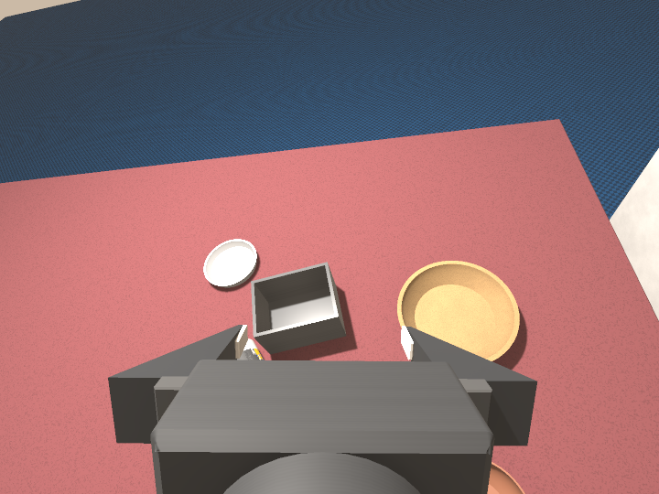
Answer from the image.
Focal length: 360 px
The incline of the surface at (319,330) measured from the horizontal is 90°.
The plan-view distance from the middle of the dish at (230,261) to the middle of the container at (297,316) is 14.9 cm.
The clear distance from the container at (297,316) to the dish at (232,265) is 4.7 cm.
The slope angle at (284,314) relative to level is 0°.
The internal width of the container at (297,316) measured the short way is 6.8 cm.
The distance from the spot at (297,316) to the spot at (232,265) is 14.3 cm.
